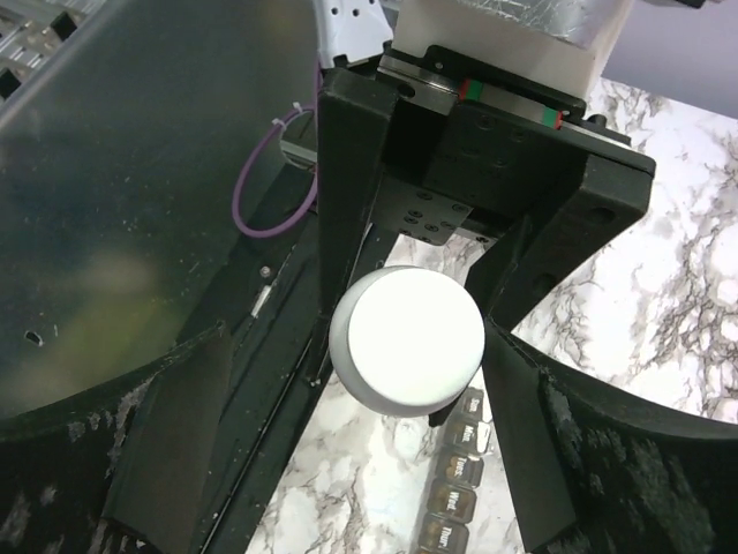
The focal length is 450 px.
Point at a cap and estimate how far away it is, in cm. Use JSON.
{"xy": [407, 338], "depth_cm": 12.5}
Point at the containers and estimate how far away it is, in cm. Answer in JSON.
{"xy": [454, 485], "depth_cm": 38.9}
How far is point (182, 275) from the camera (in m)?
0.49
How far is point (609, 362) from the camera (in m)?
0.45
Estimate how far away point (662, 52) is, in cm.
57.2
